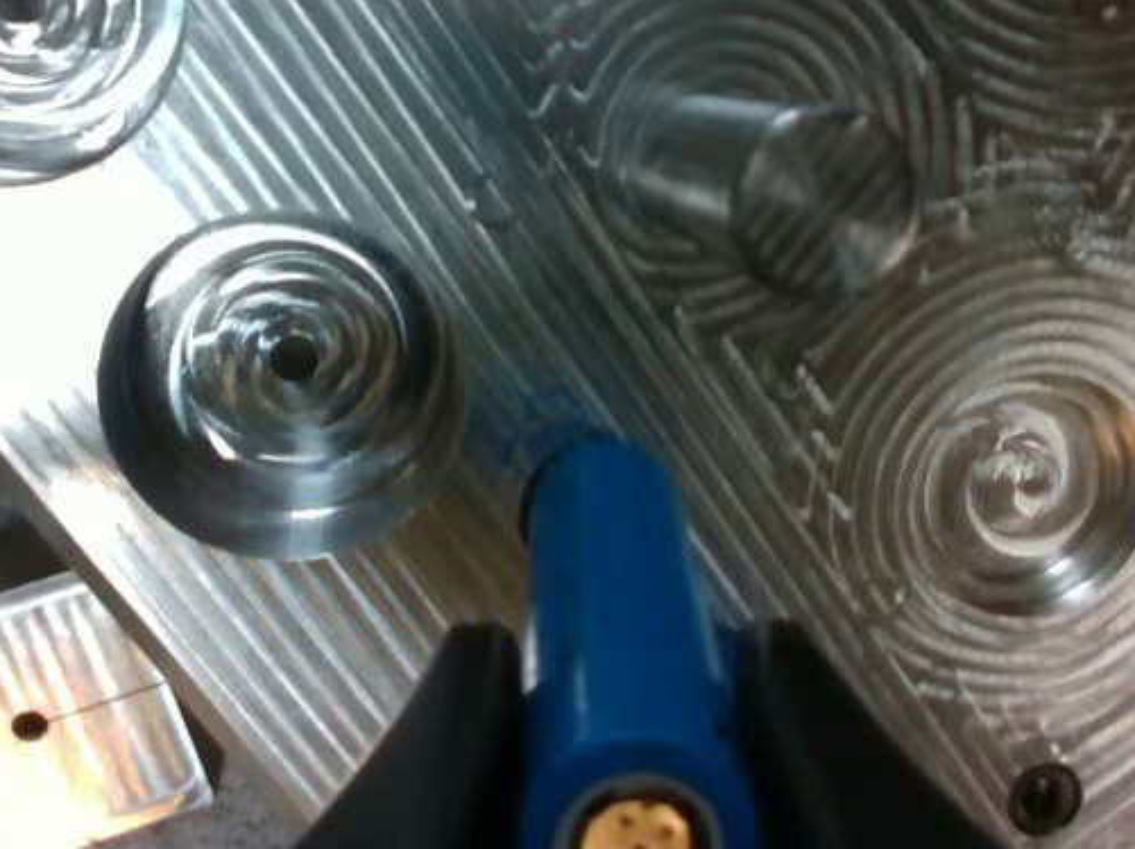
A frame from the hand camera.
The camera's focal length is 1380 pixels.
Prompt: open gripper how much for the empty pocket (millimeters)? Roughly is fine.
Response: ~40 mm.

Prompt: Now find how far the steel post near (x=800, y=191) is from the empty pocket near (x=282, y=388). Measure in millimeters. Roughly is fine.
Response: ~73 mm.

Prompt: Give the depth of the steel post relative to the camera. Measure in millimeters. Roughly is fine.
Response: ~116 mm.

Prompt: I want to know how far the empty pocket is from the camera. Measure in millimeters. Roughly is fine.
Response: ~162 mm.

